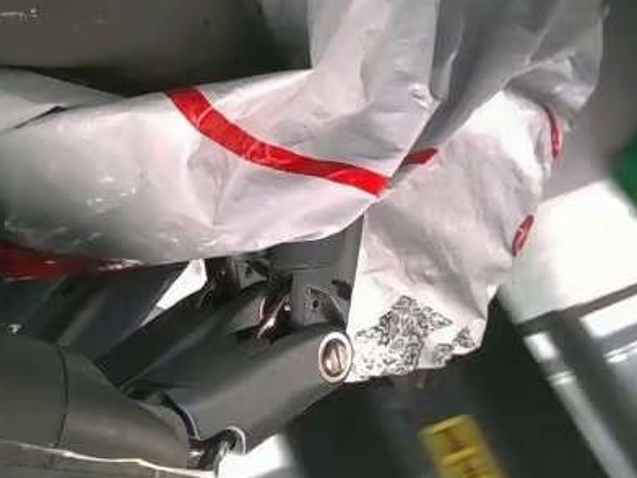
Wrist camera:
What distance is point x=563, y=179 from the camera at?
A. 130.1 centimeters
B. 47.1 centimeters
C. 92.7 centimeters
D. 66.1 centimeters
B
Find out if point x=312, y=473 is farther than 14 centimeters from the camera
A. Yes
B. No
A
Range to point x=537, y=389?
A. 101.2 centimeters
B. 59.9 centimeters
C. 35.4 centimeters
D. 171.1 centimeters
C
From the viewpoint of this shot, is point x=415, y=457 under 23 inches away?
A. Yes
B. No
A
